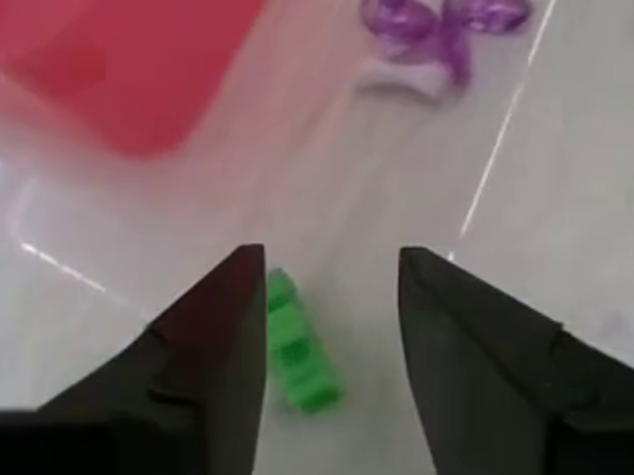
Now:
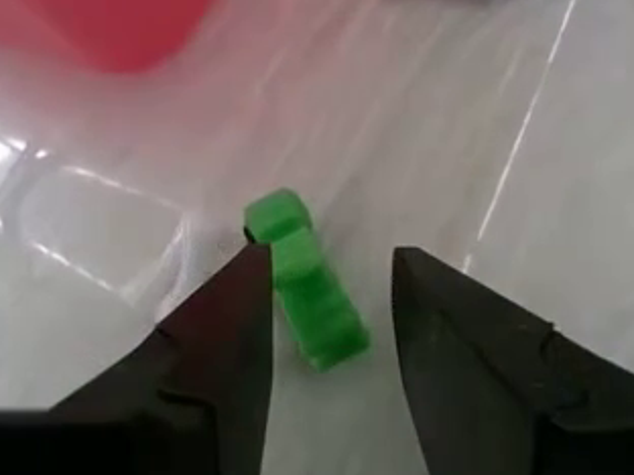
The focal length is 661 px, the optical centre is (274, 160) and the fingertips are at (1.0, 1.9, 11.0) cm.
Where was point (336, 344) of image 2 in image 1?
[317, 396]
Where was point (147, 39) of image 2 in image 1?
[155, 127]
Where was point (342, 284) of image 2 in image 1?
[322, 346]
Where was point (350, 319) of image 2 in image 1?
[329, 375]
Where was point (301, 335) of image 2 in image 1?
[290, 388]
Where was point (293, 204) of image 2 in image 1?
[282, 282]
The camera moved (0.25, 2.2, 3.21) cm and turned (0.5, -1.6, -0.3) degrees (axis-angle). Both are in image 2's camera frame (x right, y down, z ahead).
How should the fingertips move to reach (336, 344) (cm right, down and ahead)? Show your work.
Match in image 1: (317, 396)
Lens distortion: small
Without the rotation = (317, 396) rotated by (-0.5, 1.6, 0.3) degrees = (334, 403)
Disparity in y = 403 - 344 = 59 px
Pixels from centre = 403 - 160 = 243 px
Depth = (focal length × move down - pixels from centre × move ahead) / disparity = (661 × 2.2 - 243 × 3.21) / 59 = (1454.2 - 780.03) / 59 = 674.17 / 59 = 11.4 cm
Right of the camera = (x - centre x) × depth / focal length = (336 - 274) × 11.4 / 661 = 1.1 cm
Down from the camera = (y - centre y) × depth / focal length = (344 - 160) × 11.4 / 661 = 3.2 cm
Offset = (right, down, depth) - fingertips = (1.1, 3.2, 11.4) - (1.0, 1.9, 11.0) = (0.1, 1.3, 0.4) cm
Between the fingers? maybe
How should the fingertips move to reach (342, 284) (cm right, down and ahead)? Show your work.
Match in image 1: (322, 346)
Lens distortion: small
Without the rotation = (322, 346) rotated by (-0.5, 1.6, 0.3) degrees = (340, 353)
Disparity in y = 353 - 284 = 69 px
Pixels from centre = 353 - 160 = 193 px
Depth = (focal length × move down - pixels from centre × move ahead) / disparity = (661 × 2.2 - 193 × 3.21) / 69 = (1454.2 - 619.53) / 69 = 834.67 / 69 = 12.1 cm
Right of the camera = (x - centre x) × depth / focal length = (342 - 274) × 12.1 / 661 = 1.2 cm
Down from the camera = (y - centre y) × depth / focal length = (284 - 160) × 12.1 / 661 = 2.3 cm
Offset = (right, down, depth) - fingertips = (1.2, 2.3, 12.1) - (1.0, 1.9, 11.0) = (0.2, 0.4, 1.1) cm
Between the fingers? maybe
